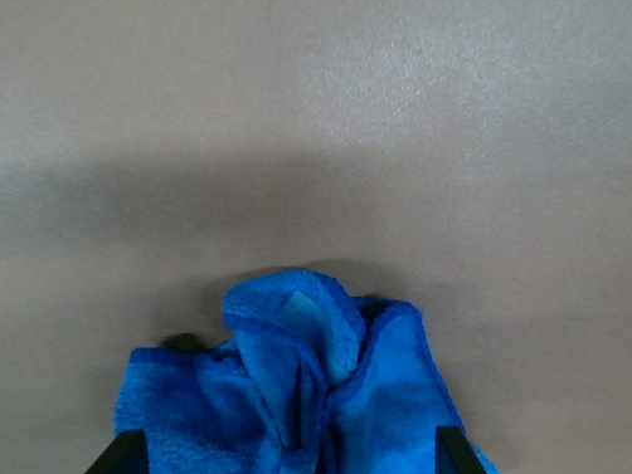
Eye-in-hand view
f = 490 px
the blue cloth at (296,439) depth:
151 mm
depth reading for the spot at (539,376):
182 mm
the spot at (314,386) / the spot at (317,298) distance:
28 mm
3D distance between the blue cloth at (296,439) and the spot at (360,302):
51 mm
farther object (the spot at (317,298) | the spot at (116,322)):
the spot at (116,322)
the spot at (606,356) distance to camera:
180 mm
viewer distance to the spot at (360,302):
173 mm
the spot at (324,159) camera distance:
166 mm
